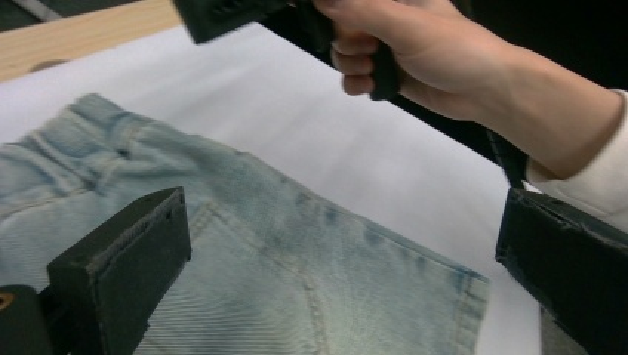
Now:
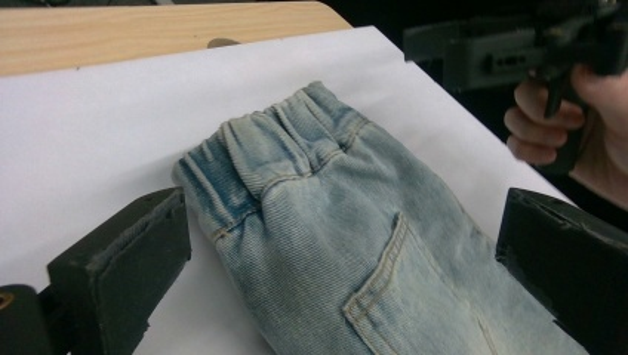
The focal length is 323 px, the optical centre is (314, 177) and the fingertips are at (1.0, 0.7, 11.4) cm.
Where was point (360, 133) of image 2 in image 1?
[137, 136]
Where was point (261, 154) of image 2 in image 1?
[2, 187]
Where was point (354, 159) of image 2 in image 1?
[138, 162]
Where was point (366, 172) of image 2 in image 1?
[154, 172]
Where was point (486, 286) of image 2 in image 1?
[315, 246]
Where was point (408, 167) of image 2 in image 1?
[201, 156]
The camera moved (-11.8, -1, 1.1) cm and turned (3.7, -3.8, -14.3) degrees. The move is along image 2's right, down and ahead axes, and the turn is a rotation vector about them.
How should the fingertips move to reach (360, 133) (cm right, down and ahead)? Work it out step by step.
Match in image 1: (137, 136)
Lens distortion: small
With the camera's turn undone = (137, 136) rotated by (-3.7, 3.8, 14.3) degrees = (178, 120)
Parallax in x = 178 - 360 = -182 px
Pixels from centre = 178 - 314 = -136 px
Depth = (focal length * move right - pixels from centre * move ahead) / parallax = (323 * (-11.8) - (-136) * 1.1) / (-182) = (-3811.4 - (-149.6)) / (-182) = -3661.8 / (-182) = 20.1 cm
Right of the camera = (x - centre x) * depth / focal length = (360 - 314) * 20.1 / 323 = 2.9 cm
Down from the camera = (y - centre y) * depth / focal length = (133 - 177) * 20.1 / 323 = -2.7 cm
From the fingertips = (right, down, depth) - fingertips = (2.9, -2.7, 20.1) - (1.0, 0.7, 11.4) = (1.9, -3.4, 8.7) cm
Between the fingers? no
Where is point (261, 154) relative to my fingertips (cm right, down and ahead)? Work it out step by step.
Match in image 1: (2, 187)
Lens distortion: small
With the camera's turn undone = (2, 187) rotated by (-3.7, 3.8, 14.3) degrees = (46, 136)
Parallax in x = 46 - 261 = -215 px
Pixels from centre = 46 - 314 = -268 px
Depth = (focal length * move right - pixels from centre * move ahead) / parallax = (323 * (-11.8) - (-268) * 1.1) / (-215) = (-3811.4 - (-294.8)) / (-215) = -3516.6 / (-215) = 16.4 cm
Right of the camera = (x - centre x) * depth / focal length = (261 - 314) * 16.4 / 323 = -2.7 cm
Down from the camera = (y - centre y) * depth / focal length = (154 - 177) * 16.4 / 323 = -1.2 cm
From the fingertips = (right, down, depth) - fingertips = (-2.7, -1.2, 16.4) - (1.0, 0.7, 11.4) = (-3.7, -1.9, 5.0) cm
Between the fingers? no
